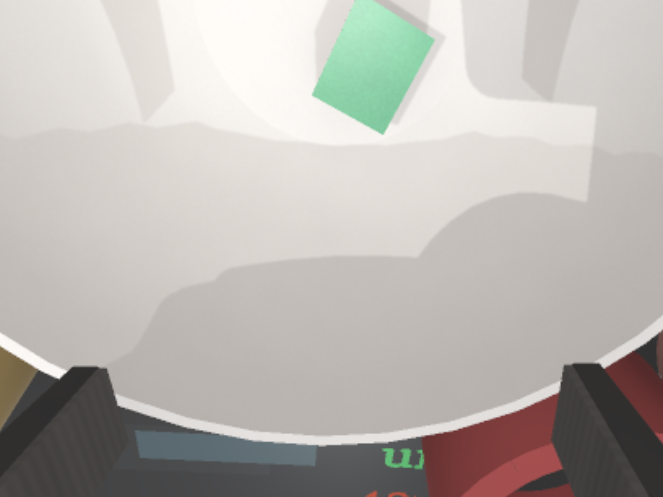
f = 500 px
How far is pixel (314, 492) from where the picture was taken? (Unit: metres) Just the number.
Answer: 0.217
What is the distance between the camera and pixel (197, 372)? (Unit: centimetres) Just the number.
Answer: 11.9
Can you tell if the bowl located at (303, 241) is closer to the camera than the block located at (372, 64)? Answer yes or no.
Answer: no
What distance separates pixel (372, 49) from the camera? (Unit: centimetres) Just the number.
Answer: 12.0
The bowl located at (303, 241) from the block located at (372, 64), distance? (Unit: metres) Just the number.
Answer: 0.050
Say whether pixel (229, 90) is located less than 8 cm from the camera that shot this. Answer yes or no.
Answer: no
